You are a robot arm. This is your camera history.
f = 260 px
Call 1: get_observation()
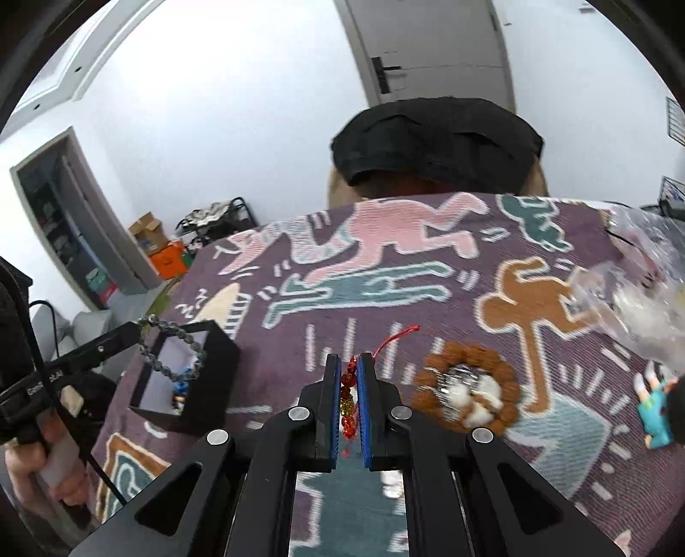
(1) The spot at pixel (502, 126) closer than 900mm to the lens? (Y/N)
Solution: Y
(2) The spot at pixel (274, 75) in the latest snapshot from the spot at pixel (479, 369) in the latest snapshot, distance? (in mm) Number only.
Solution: 1712
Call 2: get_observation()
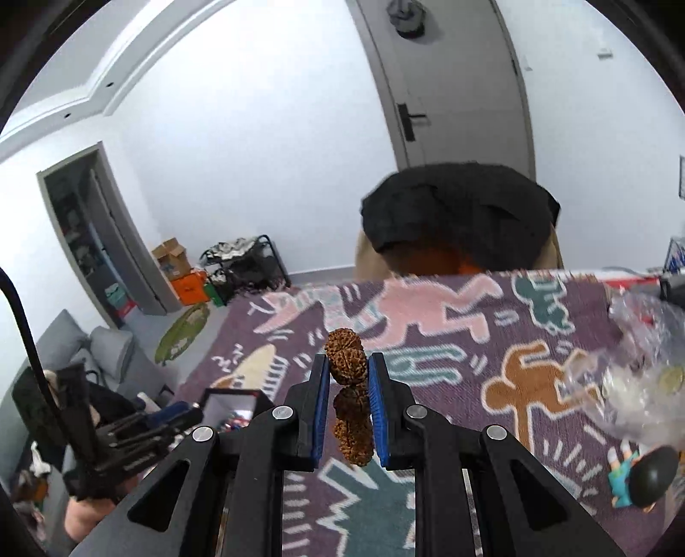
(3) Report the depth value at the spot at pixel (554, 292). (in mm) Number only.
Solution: 338
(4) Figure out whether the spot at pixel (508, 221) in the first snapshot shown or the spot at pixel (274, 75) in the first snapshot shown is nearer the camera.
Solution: spot at pixel (508, 221) in the first snapshot shown
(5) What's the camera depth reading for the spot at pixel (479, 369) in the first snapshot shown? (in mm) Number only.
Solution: 192
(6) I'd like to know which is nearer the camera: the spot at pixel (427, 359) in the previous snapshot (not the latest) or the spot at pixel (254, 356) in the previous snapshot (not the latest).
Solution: spot at pixel (427, 359) in the previous snapshot (not the latest)
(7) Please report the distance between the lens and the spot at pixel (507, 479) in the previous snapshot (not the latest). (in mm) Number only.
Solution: 46
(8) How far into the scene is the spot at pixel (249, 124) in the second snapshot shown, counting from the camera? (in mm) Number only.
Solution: 1388
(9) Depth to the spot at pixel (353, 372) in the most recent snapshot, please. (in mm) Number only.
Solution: 113
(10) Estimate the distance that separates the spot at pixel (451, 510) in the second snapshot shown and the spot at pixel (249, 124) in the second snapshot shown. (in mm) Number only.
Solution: 1905
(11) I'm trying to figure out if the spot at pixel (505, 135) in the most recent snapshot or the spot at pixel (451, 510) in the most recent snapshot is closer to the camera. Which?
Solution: spot at pixel (451, 510) in the most recent snapshot
